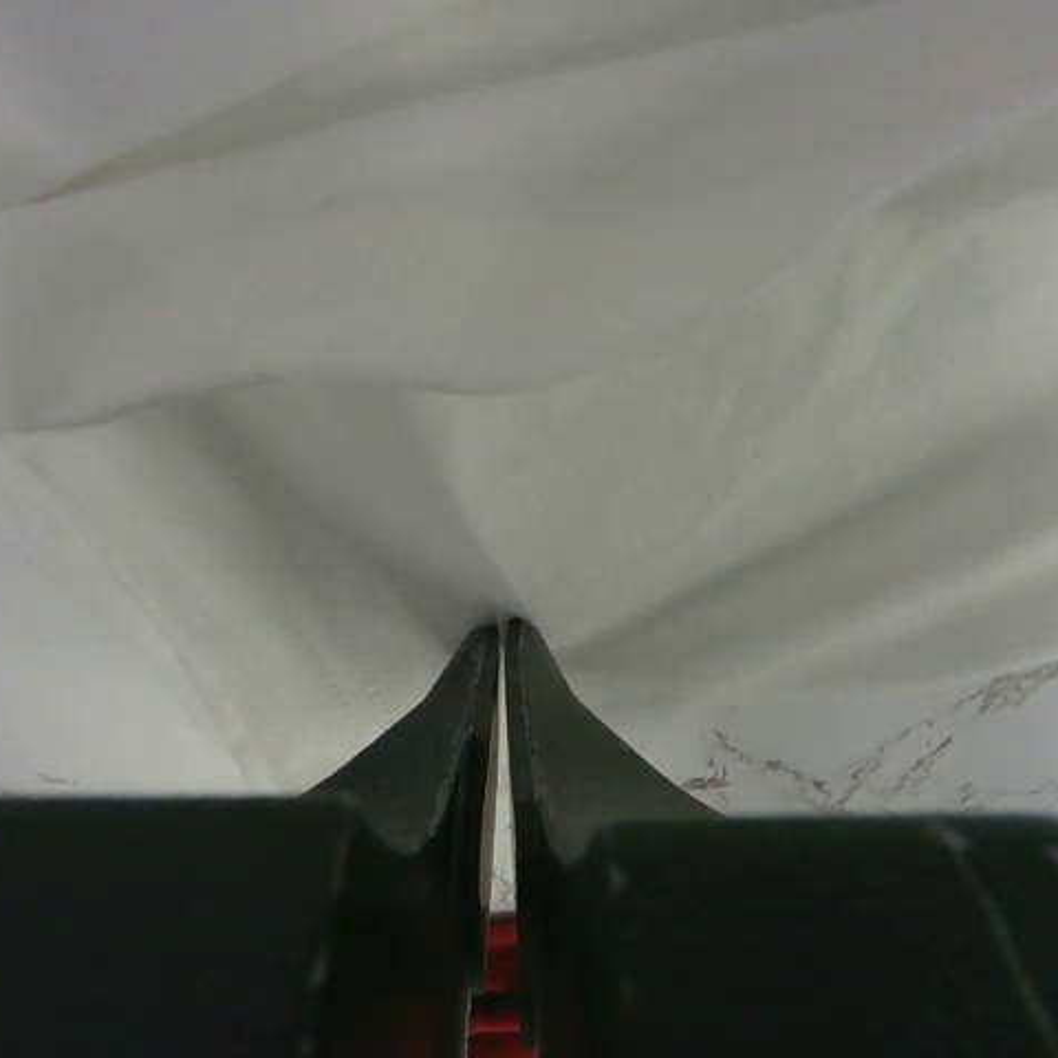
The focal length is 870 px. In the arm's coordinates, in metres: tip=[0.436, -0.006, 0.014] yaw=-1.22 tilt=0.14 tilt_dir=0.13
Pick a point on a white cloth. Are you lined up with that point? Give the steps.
White cloth: pixel (743, 340)
Spot straight below the gripper: (499, 640)
Offset right in the image ≈ 0.032 m
Offset up in the image ≈ 0.058 m
Image right, in the arm's axes = (cos(yaw), sin(yaw)) = (cos(-1.22), sin(-1.22)) = (0.344, -0.939)
Image up, in the arm's axes = (-sin(yaw), cos(yaw)) = (0.939, 0.344)
Move = offset right · image right + offset up · image up = 0.032 · (0.344, -0.939) + 0.058 · (0.939, 0.344) = (0.065, -0.010) m
Goal = tip + move = (0.436, -0.006) + (0.065, -0.010) = (0.501, -0.016) m
Distance to move = √(0.065² + (-0.010)²) = 0.066 m
Lined up (within 0.02 m)? 0.066 ≥ 0.02, so no
